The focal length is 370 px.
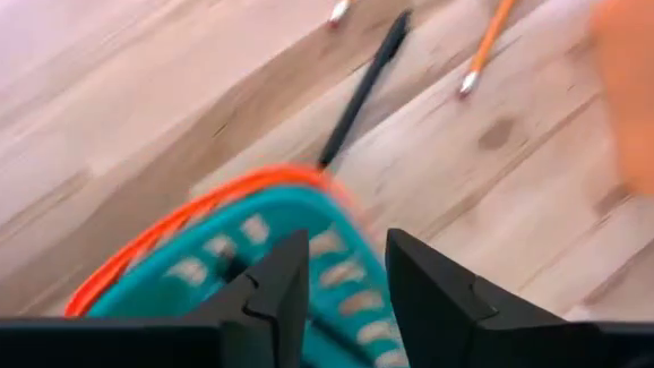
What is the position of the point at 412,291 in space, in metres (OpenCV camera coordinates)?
(0.020, 0.025, 0.084)

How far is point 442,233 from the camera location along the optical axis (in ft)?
0.958

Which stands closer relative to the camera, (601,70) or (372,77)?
(372,77)

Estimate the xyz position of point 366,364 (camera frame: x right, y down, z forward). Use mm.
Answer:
(30, 139, 282)

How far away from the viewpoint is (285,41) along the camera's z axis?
0.911 ft

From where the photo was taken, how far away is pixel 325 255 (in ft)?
0.919

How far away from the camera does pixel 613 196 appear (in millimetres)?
317

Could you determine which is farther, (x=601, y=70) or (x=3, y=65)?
(x=601, y=70)

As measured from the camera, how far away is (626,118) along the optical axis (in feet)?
0.996

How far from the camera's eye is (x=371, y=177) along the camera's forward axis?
286 mm

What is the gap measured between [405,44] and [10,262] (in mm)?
341

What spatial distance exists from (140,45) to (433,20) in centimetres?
22.6

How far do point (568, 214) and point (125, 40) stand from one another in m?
0.380

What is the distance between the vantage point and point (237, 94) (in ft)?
0.904

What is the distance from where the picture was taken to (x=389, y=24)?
0.939ft

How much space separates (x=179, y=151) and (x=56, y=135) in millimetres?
90

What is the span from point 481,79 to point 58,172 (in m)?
0.333

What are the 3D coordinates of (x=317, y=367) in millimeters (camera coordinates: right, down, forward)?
(-7, 139, 278)

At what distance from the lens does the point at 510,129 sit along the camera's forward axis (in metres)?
0.299

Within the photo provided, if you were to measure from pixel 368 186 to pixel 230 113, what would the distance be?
0.390ft

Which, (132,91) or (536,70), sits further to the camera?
(536,70)
